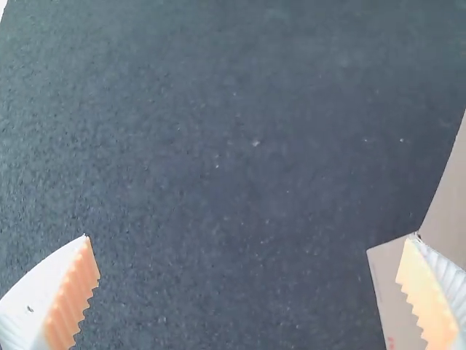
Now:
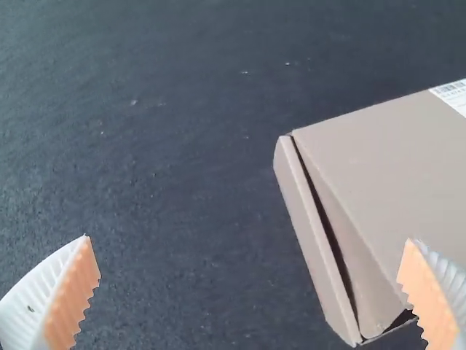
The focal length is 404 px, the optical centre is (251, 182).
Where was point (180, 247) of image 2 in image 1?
[280, 296]
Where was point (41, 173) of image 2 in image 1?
[138, 190]
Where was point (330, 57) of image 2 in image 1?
[435, 143]
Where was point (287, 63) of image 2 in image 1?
[401, 140]
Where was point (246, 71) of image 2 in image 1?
[366, 140]
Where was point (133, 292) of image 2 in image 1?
[222, 331]
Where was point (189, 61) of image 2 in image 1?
[315, 117]
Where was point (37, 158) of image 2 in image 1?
[135, 173]
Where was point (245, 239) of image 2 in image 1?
[342, 297]
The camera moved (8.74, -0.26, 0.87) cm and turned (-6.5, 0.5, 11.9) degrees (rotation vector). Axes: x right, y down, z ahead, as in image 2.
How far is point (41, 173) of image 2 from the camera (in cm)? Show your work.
Same point in image 1: (138, 190)
Lens distortion: too large to triangulate
Estimated depth ~ 30.5 cm
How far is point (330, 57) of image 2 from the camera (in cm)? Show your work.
Same point in image 1: (435, 143)
Lens distortion: too large to triangulate
Estimated depth ~ 32.3 cm
